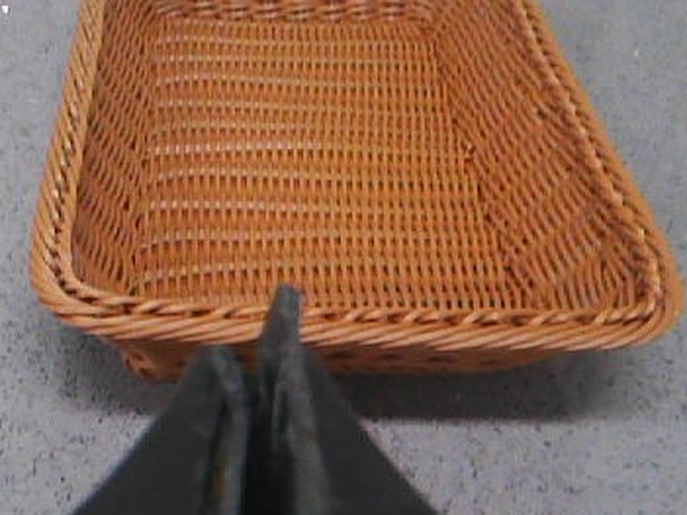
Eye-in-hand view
- What's the camera depth reading for the point at (18, 512), in millimeters?
- 341 mm
- What's the spatial distance between the point at (429, 126) and the point at (77, 85), in millimeters?
- 196 mm
- What's the distance to the point at (429, 126) from the camera position, in millimeters?
- 524 mm
- camera to the point at (603, 441) distance pls
(in millimeters)
- 400 mm
- What's the as-the-crow-flies distance from the point at (255, 277) to the point at (453, 65), in millimeters?
- 208 mm
